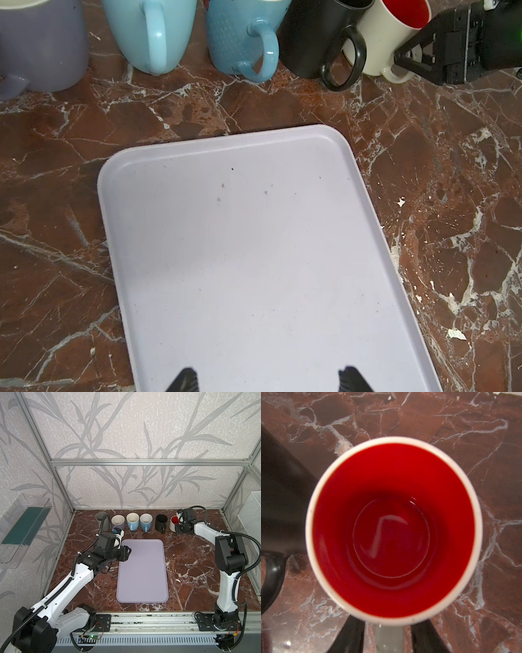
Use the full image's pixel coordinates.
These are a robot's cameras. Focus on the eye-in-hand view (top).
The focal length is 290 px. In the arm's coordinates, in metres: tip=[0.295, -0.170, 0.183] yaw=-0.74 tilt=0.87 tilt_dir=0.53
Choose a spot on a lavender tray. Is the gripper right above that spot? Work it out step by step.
Lavender tray: at (237, 237)
Spot straight below the gripper: (201, 354)
Gap right in the image ~ 0.028 m
Gap up in the image ~ 0.096 m
Image right, in the arm's axes = (cos(yaw), sin(yaw)) = (cos(-0.74), sin(-0.74)) = (0.738, -0.674)
Image up, in the arm's axes = (-sin(yaw), cos(yaw)) = (0.674, 0.738)
Move = gap right * image right + gap up * image up = 0.028 * (0.738, -0.674) + 0.096 * (0.674, 0.738) = (0.085, 0.052) m
New position = tip + move = (0.295, -0.170) + (0.085, 0.052) = (0.380, -0.118) m
Distance to move = sqrt(0.085**2 + 0.052**2) = 0.100 m
Lined up (within 0.02 m)? 0.100 >= 0.02, so no
